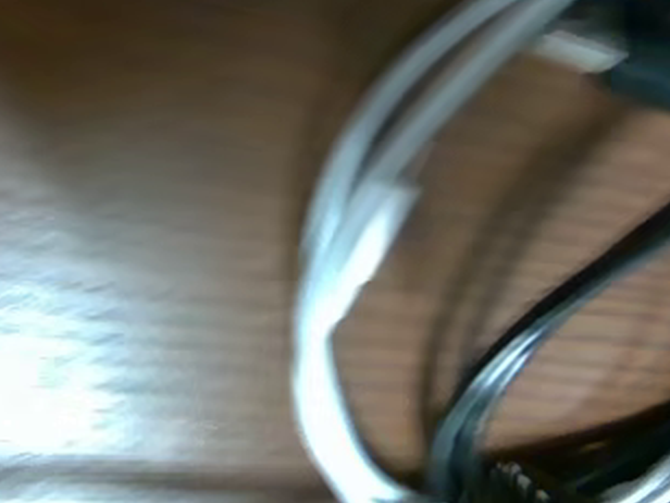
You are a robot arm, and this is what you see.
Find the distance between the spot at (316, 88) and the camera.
10.7 cm.

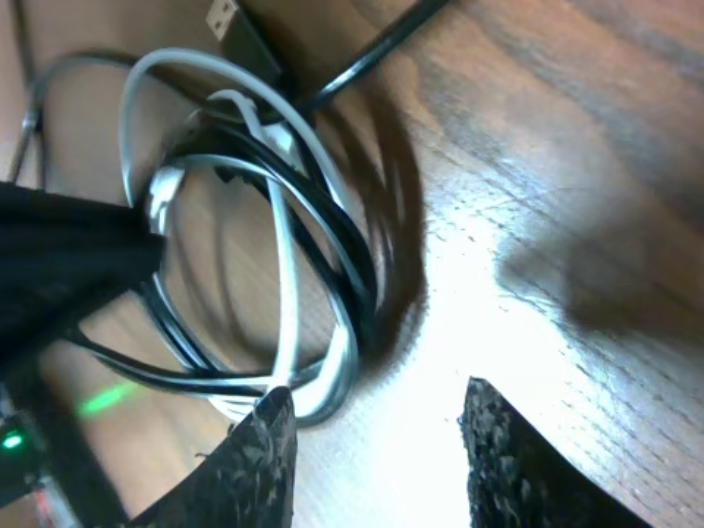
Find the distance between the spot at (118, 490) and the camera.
36.5 cm.

